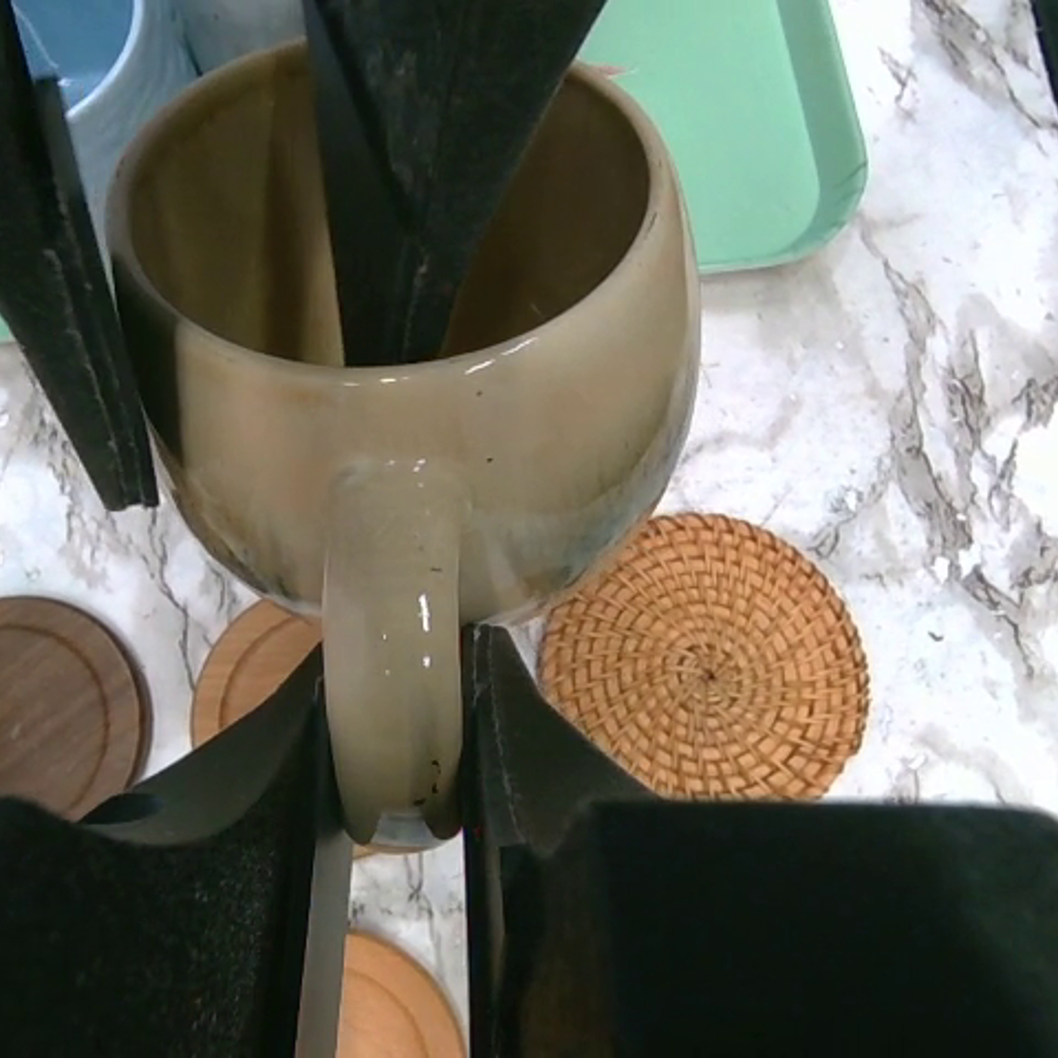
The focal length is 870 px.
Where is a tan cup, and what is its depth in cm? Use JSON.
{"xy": [402, 505], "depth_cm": 10.9}
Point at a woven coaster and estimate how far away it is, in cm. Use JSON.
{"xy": [706, 660], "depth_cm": 28.5}
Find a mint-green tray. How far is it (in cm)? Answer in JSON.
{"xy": [741, 78], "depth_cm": 34.1}
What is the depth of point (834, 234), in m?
0.312
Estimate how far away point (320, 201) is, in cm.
16.7
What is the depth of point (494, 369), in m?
0.107
